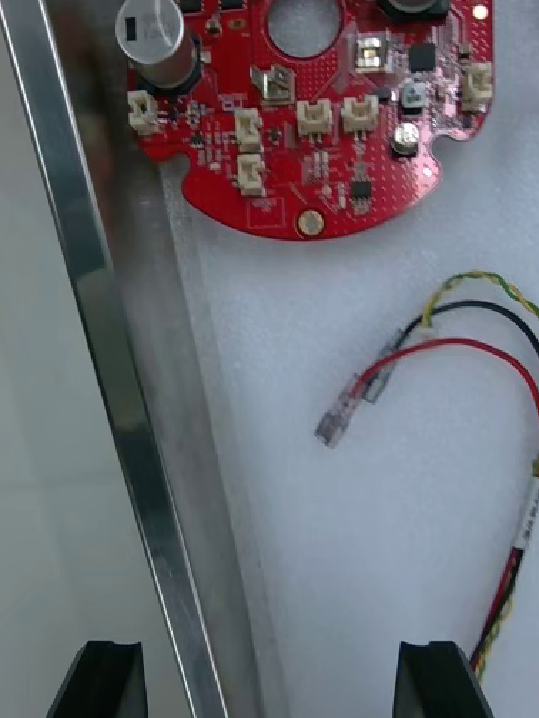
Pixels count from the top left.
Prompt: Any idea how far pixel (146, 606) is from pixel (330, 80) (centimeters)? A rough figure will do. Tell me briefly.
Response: The real-world distance between pixel (146, 606) and pixel (330, 80) is approximately 18 cm.

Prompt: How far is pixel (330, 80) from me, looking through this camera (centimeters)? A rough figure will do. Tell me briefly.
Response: Relative to the camera, pixel (330, 80) sits at a depth of 14 cm.

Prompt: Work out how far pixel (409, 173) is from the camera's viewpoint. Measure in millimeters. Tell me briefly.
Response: The estimated depth of pixel (409, 173) from the camera is 141 mm.

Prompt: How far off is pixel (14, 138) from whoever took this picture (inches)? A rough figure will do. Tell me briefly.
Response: Pixel (14, 138) sits 7 in from the camera.

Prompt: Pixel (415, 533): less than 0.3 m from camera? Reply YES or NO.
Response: YES

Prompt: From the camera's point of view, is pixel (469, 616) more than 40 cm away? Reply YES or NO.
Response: NO

